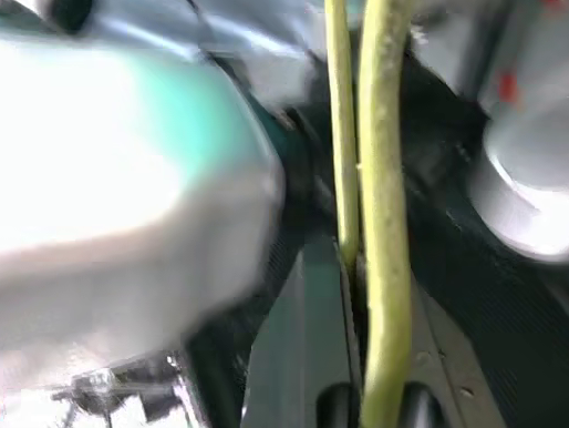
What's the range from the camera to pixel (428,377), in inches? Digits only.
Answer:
2.4
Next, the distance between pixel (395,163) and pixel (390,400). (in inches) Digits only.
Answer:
1.3
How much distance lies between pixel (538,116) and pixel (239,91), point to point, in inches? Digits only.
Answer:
6.0
